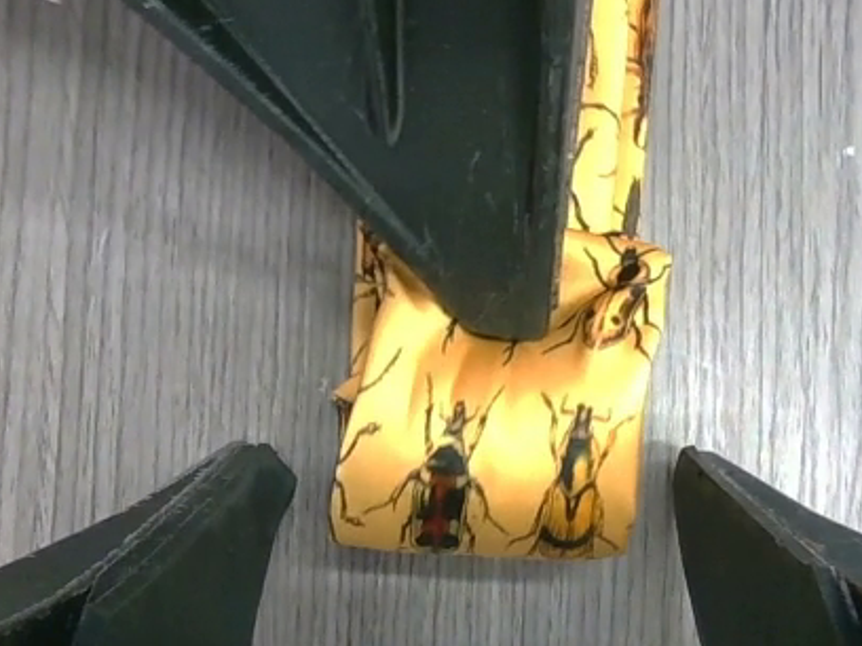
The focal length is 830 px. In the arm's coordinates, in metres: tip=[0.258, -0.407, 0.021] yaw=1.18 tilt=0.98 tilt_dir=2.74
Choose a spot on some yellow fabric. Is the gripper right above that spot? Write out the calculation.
Yellow fabric: pixel (484, 446)
Where the gripper would land: (475, 469)
Offset right in the picture ≈ 0.001 m
Offset up in the picture ≈ 0.004 m
Picture right, in the arm's axes = (cos(yaw), sin(yaw)) = (cos(1.18), sin(1.18)) = (0.381, 0.925)
Picture up, in the arm's axes = (-sin(yaw), cos(yaw)) = (-0.925, 0.381)
Move = offset right × picture right + offset up × picture up = 0.001 × (0.381, 0.925) + 0.004 × (-0.925, 0.381) = (-0.003, 0.002) m
Target = tip + move = (0.258, -0.407) + (-0.003, 0.002) = (0.255, -0.405) m
Distance to move = √((-0.003)² + 0.002²) = 0.004 m
Lined up (within 0.02 m)? 0.004 < 0.02, so yes
